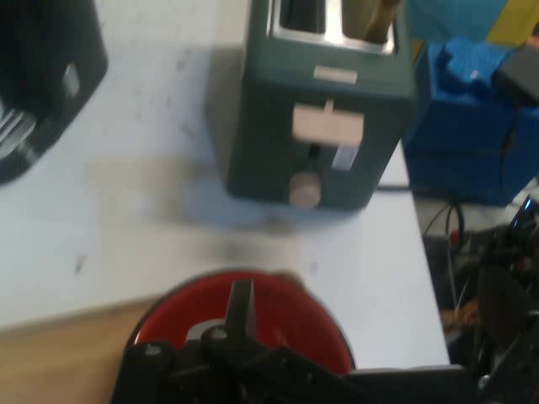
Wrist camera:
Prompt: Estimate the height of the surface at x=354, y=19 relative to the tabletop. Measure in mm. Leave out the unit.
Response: 147

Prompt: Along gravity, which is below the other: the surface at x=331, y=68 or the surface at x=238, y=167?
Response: surface at x=238, y=167

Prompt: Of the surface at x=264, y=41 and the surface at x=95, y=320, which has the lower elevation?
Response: surface at x=95, y=320

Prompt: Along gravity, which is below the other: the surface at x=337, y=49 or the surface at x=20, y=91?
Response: surface at x=20, y=91

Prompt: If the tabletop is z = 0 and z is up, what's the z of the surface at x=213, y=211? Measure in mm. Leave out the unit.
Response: 0

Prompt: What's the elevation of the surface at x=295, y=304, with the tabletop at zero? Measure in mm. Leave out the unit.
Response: 62

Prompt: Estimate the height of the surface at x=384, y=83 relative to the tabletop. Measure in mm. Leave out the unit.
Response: 159

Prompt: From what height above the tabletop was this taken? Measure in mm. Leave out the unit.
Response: 404

